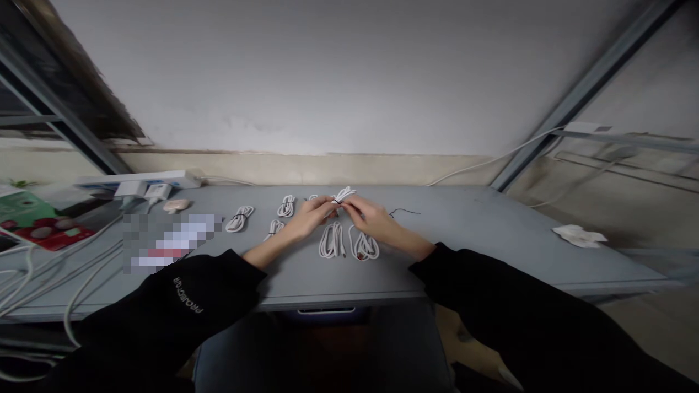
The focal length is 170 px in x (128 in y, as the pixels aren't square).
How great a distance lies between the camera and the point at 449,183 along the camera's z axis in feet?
2.026

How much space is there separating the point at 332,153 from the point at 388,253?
364mm

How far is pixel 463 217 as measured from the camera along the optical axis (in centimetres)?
43.6

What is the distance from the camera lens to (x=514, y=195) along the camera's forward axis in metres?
0.643

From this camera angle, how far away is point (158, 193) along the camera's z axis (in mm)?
405

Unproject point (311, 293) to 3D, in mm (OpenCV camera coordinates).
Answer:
(-54, 179, 238)

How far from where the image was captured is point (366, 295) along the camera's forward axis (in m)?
0.235

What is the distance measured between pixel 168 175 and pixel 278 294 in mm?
481

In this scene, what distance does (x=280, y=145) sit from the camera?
460 millimetres

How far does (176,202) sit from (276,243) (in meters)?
0.342

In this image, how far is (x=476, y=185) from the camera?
62.9 cm

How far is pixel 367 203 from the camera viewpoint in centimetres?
27.1

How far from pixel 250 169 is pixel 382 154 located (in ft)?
1.280

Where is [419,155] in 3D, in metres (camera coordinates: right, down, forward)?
(0.204, -0.159, 0.529)

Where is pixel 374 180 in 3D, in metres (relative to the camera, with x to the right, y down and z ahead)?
(0.079, -0.067, 0.570)

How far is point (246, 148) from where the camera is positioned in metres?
0.453
